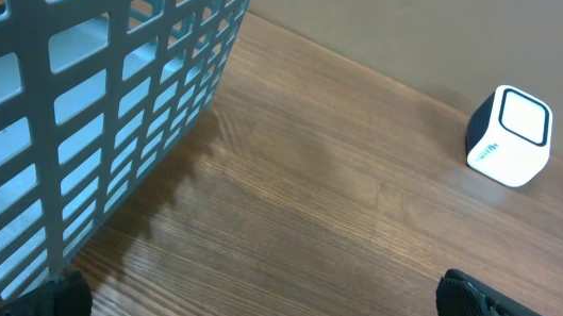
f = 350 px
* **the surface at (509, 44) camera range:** 21.6 in
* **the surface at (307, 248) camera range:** 12.5 in
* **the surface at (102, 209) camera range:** 8.6 in
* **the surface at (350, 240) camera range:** 13.4 in
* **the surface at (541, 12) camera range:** 20.1 in
